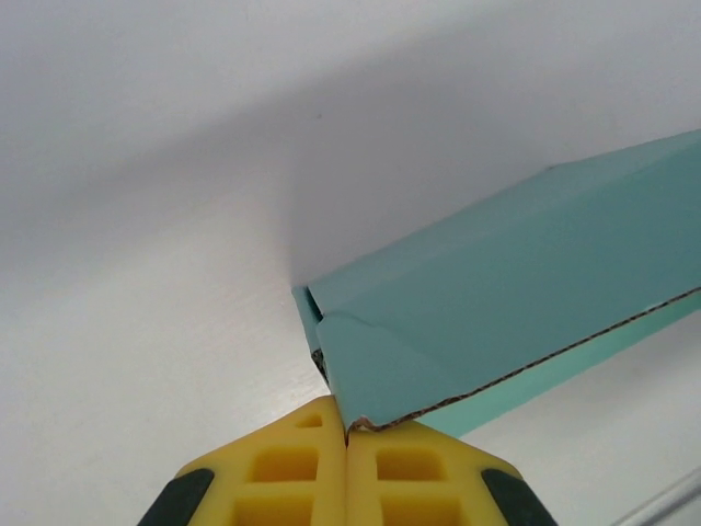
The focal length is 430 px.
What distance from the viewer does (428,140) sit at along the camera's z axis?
0.211 metres

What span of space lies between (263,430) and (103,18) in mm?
183

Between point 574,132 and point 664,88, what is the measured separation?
6.1 centimetres

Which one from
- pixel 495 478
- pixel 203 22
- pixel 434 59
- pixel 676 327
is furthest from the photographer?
pixel 676 327

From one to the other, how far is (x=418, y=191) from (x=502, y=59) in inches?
3.08

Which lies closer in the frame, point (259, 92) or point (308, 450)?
point (308, 450)

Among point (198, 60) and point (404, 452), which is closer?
point (404, 452)

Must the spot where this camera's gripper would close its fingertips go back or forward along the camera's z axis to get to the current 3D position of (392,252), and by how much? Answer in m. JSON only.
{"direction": "forward", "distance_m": 0.105}

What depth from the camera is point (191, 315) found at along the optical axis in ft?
0.648

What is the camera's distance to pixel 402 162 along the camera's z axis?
0.209 metres

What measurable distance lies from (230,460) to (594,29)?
263mm

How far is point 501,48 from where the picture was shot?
0.212 m

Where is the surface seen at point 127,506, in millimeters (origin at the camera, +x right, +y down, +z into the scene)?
(-105, 117, 204)

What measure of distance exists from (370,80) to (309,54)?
0.030 metres

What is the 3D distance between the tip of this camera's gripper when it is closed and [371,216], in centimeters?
13.0

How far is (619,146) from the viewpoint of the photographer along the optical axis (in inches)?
9.18

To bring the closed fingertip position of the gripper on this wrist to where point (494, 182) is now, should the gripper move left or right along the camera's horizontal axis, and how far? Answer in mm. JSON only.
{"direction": "right", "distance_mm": 74}

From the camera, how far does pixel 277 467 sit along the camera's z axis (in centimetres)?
7.1

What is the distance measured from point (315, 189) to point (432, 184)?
5.8 cm

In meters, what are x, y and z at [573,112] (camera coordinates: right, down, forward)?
(0.120, -0.080, 0.225)

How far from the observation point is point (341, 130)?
20.1 centimetres

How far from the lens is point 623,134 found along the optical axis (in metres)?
0.233

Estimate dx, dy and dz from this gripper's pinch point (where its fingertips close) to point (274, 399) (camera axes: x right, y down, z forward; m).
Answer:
(-0.038, 0.033, 0.119)

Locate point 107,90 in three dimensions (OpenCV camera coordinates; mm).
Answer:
(-100, -72, 178)

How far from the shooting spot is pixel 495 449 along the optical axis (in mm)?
244

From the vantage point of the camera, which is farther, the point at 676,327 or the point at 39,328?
the point at 676,327

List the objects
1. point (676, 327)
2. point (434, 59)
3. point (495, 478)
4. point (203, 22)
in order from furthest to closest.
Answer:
1. point (676, 327)
2. point (434, 59)
3. point (203, 22)
4. point (495, 478)
